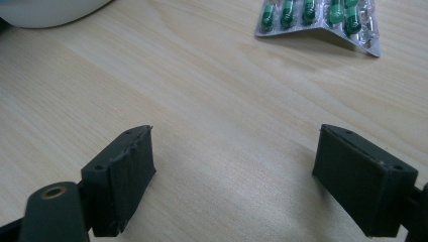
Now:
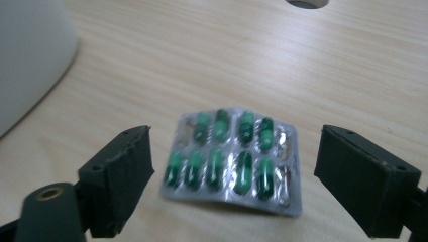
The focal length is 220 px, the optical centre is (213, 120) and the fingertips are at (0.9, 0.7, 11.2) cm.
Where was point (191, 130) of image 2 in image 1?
out of view
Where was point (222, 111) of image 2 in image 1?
out of view
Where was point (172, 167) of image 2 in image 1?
[268, 12]
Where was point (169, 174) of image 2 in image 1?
[265, 18]
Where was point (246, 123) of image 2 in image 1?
out of view
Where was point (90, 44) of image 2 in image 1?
out of view
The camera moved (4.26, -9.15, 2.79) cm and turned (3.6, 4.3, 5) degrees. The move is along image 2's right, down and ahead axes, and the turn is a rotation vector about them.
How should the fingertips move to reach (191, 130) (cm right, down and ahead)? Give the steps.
Match in image 1: out of view, so can't triangulate
Estimated depth ~ 13.9 cm
Right of the camera = (x - centre x) * depth / focal length = (191 - 213) * 13.9 / 220 = -1.4 cm
Down from the camera = (y - centre y) * depth / focal length = (130 - 120) * 13.9 / 220 = 0.6 cm
Offset = (right, down, depth) - fingertips = (-1.4, 0.6, 13.9) - (0.9, 0.7, 11.2) = (-2.3, -0.1, 2.7) cm
Is that point where the fingertips would close? no
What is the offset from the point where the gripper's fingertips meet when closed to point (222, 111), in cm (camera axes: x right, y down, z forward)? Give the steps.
Match in image 1: out of view, so can't triangulate
Estimated depth ~ 13.5 cm
Right of the camera = (x - centre x) * depth / focal length = (222 - 213) * 13.5 / 220 = 0.6 cm
Down from the camera = (y - centre y) * depth / focal length = (111 - 120) * 13.5 / 220 = -0.6 cm
Offset = (right, down, depth) - fingertips = (0.6, -0.6, 13.5) - (0.9, 0.7, 11.2) = (-0.3, -1.3, 2.3) cm
Is that point where the fingertips would close? no
